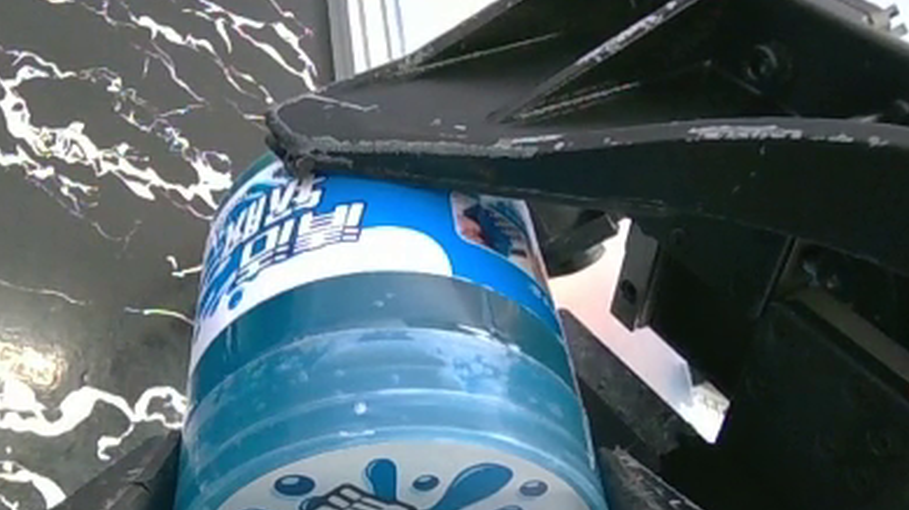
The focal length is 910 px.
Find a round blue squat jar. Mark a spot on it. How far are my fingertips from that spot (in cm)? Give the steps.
Where the fingertips would meet: at (397, 464), depth ≈ 14.9 cm
Round blue squat jar: at (392, 506), depth ≈ 12.0 cm
Ahead = object depth - fingertip depth = 12.0 - 14.9 = -2.9 cm
Right of the fingertips ≈ 0.0 cm
Down from the fingertips ≈ 0.2 cm
Distance = √(ahead² + right² + down²) = √((-2.9)² + 0.0² + 0.2²) = 2.9 cm
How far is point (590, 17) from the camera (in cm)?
16.6
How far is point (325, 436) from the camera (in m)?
0.11
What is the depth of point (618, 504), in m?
0.13
